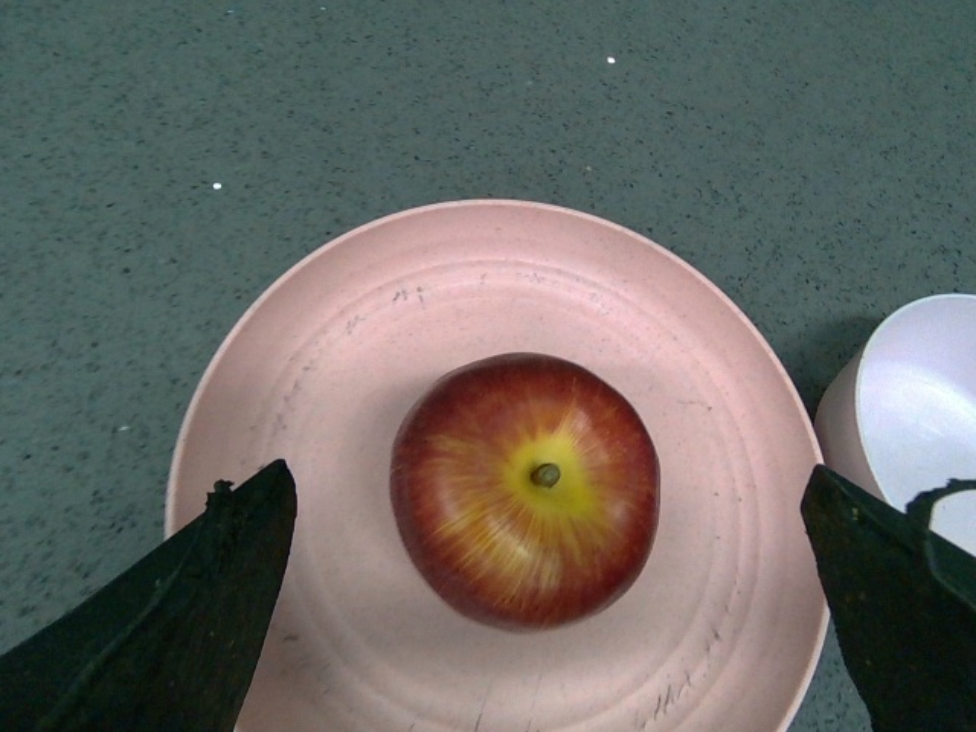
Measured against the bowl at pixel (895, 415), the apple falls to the left in the image.
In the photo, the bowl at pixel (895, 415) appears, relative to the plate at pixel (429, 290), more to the right.
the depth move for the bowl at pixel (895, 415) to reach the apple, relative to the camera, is closer
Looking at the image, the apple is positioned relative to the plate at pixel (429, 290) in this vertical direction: down.
